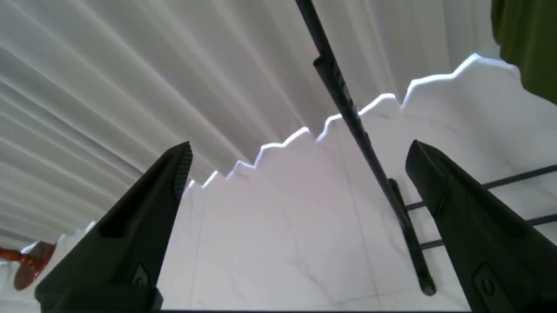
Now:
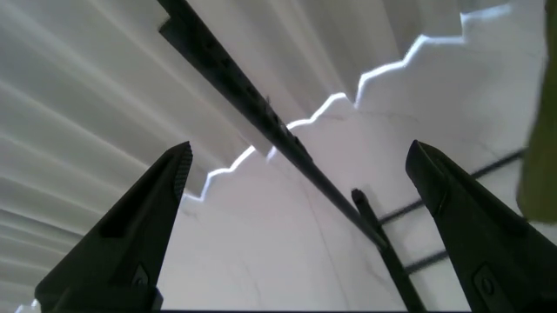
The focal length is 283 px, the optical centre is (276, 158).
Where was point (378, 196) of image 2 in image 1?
[408, 187]
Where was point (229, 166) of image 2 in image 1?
[282, 141]
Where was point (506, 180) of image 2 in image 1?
[518, 191]
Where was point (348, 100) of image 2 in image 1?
[396, 101]
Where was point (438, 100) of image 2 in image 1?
[476, 115]
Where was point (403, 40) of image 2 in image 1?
[456, 57]
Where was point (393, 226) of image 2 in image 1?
[417, 212]
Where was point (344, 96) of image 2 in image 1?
[393, 96]
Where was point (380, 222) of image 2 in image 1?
[407, 207]
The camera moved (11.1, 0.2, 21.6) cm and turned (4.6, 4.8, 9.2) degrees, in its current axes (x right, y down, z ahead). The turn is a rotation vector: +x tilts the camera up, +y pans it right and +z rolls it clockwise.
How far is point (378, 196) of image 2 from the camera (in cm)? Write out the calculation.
Same point in image 1: (408, 187)
Lens distortion: small
Corrected for the turn = (408, 187) rotated by (-4.6, -4.8, -9.2) degrees = (386, 190)
Parallax in x = 386 - 378 = 8 px, too small to triangulate
Depth by eye ≈ 85.5 cm
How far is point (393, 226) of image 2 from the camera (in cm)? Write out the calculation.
Same point in image 1: (417, 212)
Lens distortion: small
Corrected for the turn = (417, 212) rotated by (-4.6, -4.8, -9.2) degrees = (399, 212)
Parallax in y = 212 - 226 = -14 px
Pixels from centre = 212 - 158 = 54 px
Depth = (focal length × move down - pixels from centre × move ahead) / parallax = (283 × 0.2 - 54 × 21.6) / (-14) = (56.6 - 1166.4) / (-14) = -1109.8 / (-14) = 79.3 cm
